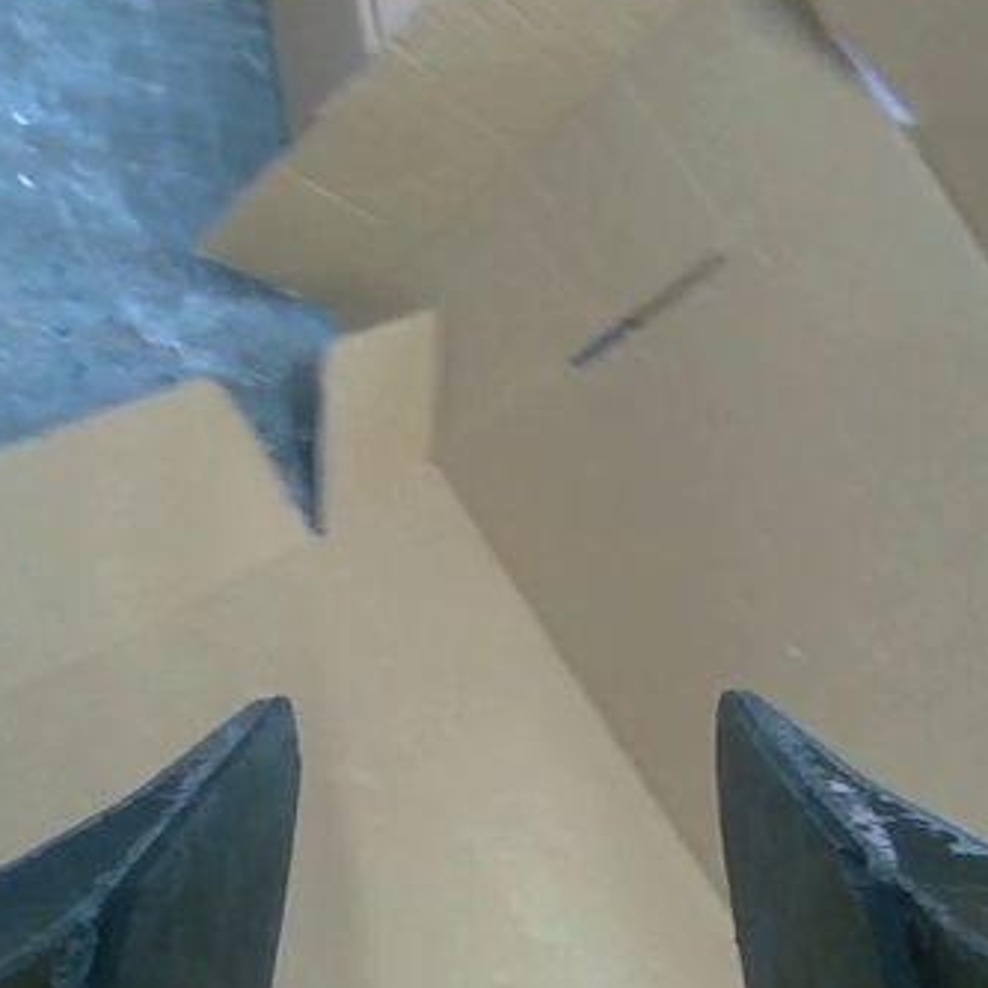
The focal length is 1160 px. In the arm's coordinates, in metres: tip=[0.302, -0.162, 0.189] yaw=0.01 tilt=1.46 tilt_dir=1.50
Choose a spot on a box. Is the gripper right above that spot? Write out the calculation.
Box: pixel (944, 428)
Where the gripper would land: (65, 978)
Error right in the image ≈ 0.170 m
Error up in the image ≈ 0.143 m
Image right, in the arm's axes = (cos(yaw), sin(yaw)) = (cos(0.01), sin(0.01)) = (1.000, 0.010)
Image up, in the arm's axes = (-sin(yaw), cos(yaw)) = (-0.010, 1.000)
Move = error right · image right + error up · image up = 0.170 · (1.000, 0.010) + 0.143 · (-0.010, 1.000) = (0.169, 0.145) m
Goal = tip + move = (0.302, -0.162) + (0.169, 0.145) = (0.471, -0.017) m
Distance to move = √(0.169² + 0.145²) = 0.223 m
Lined up (within 0.02 m)? 0.223 ≥ 0.02, so no
